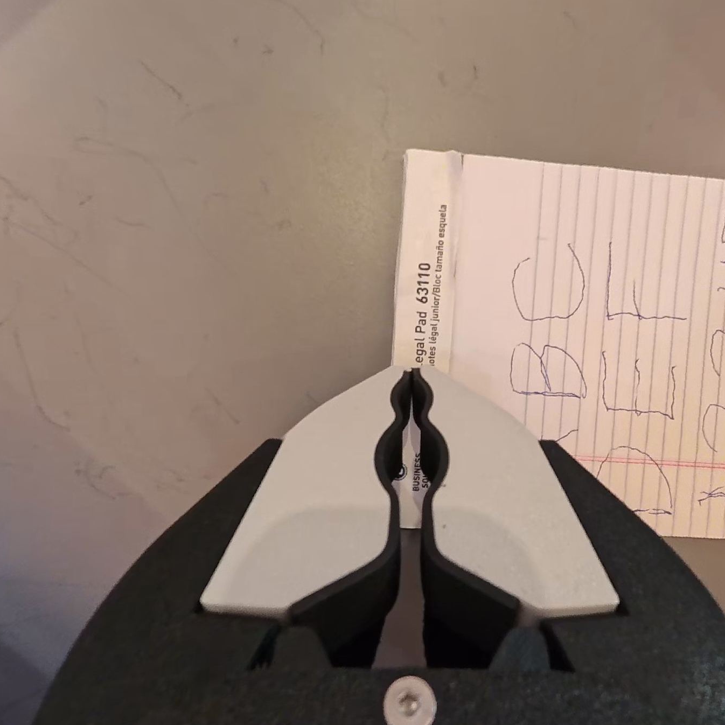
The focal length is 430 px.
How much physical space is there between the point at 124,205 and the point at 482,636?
0.538ft

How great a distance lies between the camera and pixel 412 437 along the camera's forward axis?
148 mm

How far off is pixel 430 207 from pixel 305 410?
0.082m

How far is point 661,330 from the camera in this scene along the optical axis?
0.147 metres

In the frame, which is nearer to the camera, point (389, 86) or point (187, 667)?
point (187, 667)

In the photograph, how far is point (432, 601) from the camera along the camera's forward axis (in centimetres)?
7.1

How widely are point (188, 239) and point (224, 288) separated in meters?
0.019

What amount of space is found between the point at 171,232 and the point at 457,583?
14.3cm

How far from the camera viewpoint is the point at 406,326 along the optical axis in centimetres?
15.1

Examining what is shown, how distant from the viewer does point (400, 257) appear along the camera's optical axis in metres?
0.153

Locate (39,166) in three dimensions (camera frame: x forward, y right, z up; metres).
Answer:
(0.160, -0.101, 0.061)

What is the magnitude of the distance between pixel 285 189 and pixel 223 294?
0.041 m

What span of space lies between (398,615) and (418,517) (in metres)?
0.036

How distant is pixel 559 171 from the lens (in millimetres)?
152

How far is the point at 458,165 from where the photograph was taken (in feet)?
0.505

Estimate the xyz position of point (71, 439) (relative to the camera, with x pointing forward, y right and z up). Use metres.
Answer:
(0.155, -0.094, -0.027)

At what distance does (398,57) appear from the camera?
0.158m

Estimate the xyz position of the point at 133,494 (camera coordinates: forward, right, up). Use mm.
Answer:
(153, -75, -45)

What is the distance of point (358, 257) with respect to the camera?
154 millimetres

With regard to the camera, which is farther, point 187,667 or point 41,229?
point 41,229
